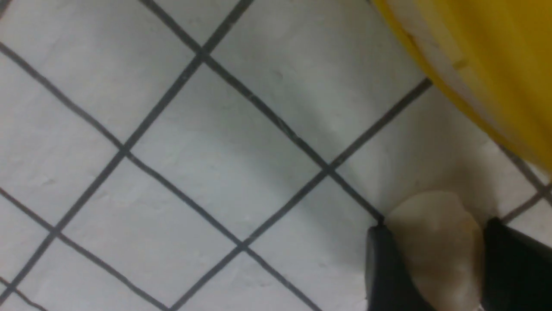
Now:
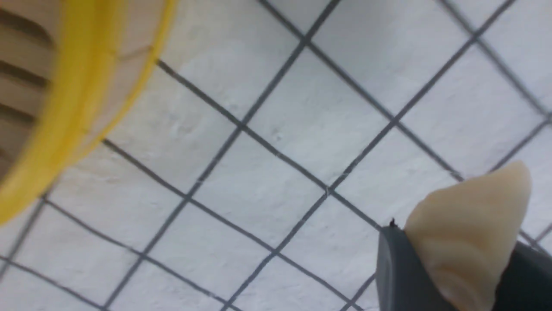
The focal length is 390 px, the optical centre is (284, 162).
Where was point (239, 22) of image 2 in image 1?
out of view
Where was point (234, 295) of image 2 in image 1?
out of view
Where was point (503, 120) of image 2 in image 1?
out of view
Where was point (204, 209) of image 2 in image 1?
out of view
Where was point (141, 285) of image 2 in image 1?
out of view
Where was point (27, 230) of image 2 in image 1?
out of view
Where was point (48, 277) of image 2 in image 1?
out of view
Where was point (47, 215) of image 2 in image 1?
out of view
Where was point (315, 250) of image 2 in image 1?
out of view
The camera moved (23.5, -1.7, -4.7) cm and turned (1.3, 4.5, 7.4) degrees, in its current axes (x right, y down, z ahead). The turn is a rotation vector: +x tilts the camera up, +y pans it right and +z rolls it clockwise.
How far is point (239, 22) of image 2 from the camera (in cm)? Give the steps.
Same point in image 1: out of view, so can't triangulate
Depth ≈ 14.3 cm
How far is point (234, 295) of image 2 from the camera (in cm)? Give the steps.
Same point in image 1: out of view, so can't triangulate
Depth ≈ 19.8 cm
